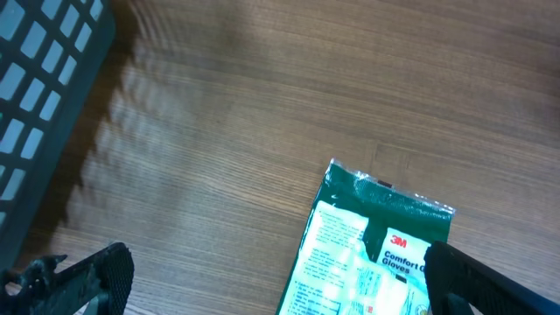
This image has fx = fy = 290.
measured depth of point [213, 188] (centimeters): 29.0
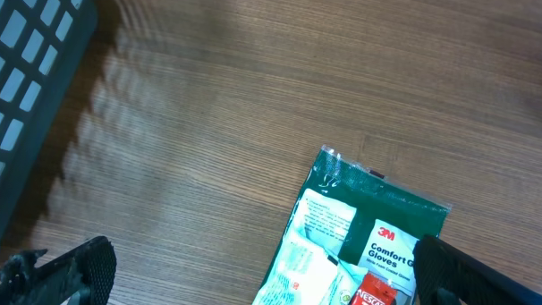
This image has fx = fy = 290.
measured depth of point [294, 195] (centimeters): 29.4
